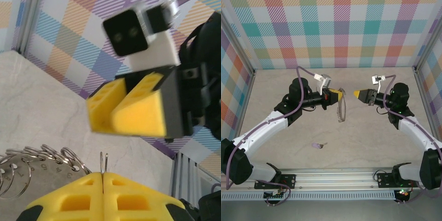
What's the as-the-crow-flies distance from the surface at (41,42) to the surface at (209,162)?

~77.6 centimetres

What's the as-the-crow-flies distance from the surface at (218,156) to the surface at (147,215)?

~75.3 centimetres

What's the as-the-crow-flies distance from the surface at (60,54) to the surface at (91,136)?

~36.0 centimetres

